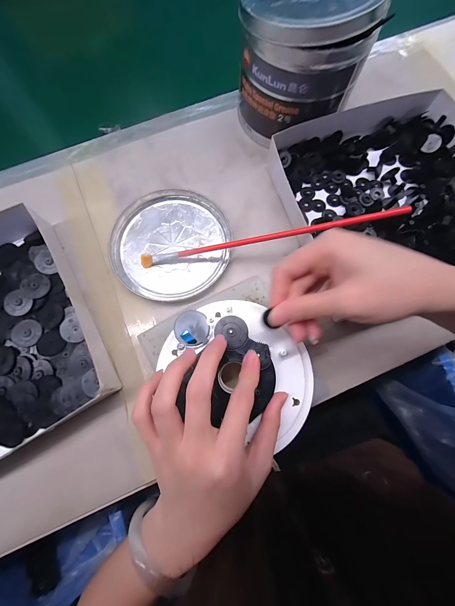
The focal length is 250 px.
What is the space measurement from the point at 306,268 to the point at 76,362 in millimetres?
220

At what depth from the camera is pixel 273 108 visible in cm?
25.6

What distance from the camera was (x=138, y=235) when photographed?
0.275 m

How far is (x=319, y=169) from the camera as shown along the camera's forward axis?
286 millimetres

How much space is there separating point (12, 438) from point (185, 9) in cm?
90.1

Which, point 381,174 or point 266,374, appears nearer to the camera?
point 266,374

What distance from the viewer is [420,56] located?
1.115 ft

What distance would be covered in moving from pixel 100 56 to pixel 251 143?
688 mm

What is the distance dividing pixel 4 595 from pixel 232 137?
926mm

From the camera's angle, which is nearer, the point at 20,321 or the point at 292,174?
the point at 20,321

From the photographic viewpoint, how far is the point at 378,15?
19.9cm

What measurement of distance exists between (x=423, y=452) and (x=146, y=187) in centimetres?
59.9

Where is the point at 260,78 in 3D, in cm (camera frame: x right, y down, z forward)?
(3.2, -21.9, 24.0)

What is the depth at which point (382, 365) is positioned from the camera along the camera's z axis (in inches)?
9.36

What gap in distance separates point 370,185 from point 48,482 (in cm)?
45.3

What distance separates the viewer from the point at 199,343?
19.9 cm

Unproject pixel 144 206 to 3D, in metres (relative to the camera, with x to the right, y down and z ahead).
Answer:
(-0.095, -0.111, 0.284)

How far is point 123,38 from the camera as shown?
61.8 cm

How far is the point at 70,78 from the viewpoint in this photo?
0.669m

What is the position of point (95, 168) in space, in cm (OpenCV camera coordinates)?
(-15.8, -16.1, 29.6)

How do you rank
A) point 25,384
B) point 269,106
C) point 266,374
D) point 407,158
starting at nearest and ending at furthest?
point 266,374
point 25,384
point 269,106
point 407,158

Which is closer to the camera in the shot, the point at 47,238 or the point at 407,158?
the point at 47,238

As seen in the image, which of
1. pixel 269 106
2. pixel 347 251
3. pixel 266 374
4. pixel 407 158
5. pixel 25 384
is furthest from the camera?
pixel 407 158
